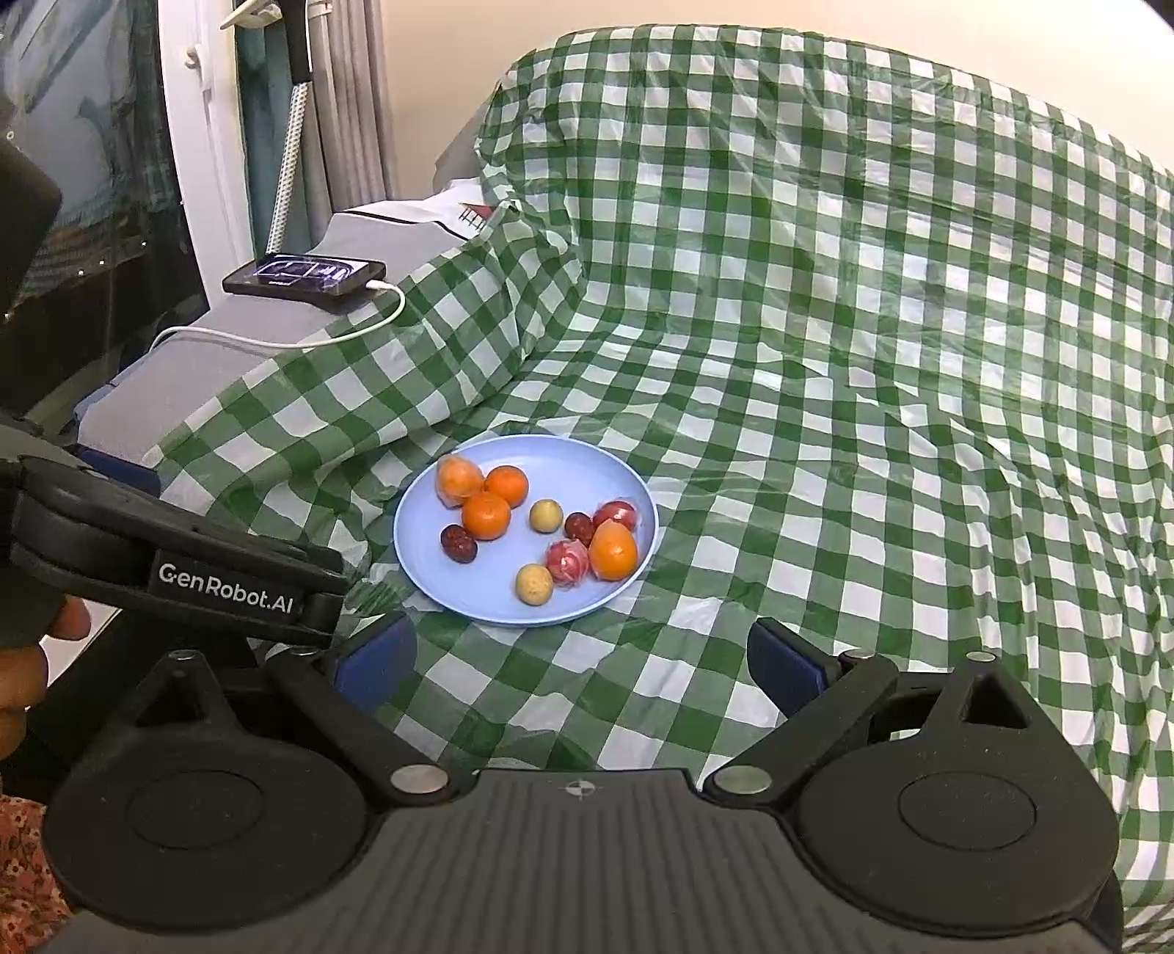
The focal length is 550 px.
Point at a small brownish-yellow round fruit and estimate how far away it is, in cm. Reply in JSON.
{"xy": [536, 584], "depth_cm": 37.0}
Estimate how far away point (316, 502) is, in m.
0.361
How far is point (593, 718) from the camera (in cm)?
31.4
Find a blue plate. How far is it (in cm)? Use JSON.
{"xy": [569, 472], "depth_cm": 47.5}
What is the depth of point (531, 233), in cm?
58.0
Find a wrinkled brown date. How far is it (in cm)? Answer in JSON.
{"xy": [458, 544], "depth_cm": 39.6}
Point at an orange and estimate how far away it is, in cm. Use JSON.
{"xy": [483, 514], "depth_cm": 40.8}
